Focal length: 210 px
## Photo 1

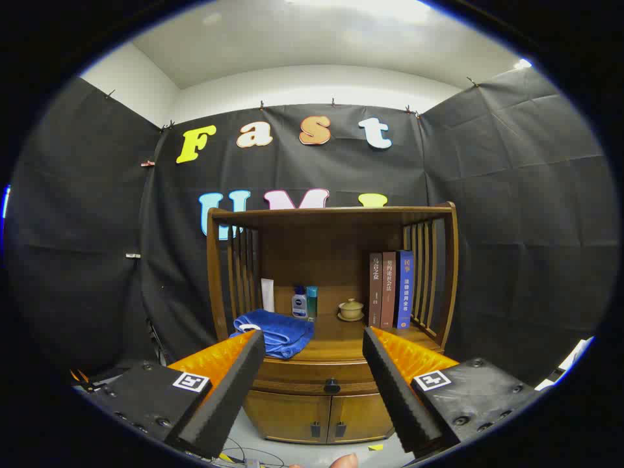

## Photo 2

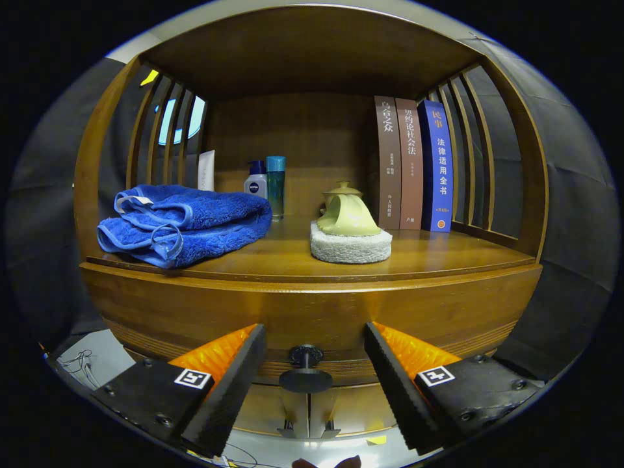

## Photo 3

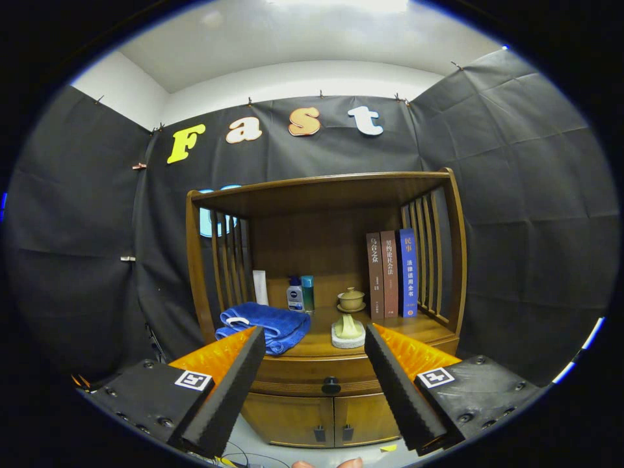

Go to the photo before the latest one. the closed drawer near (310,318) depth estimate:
5 inches
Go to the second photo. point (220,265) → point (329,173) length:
15 inches
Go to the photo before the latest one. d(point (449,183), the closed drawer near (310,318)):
12 inches
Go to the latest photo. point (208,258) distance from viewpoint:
40 inches
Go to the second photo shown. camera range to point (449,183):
11 inches
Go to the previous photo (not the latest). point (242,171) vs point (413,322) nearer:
Point (413,322)
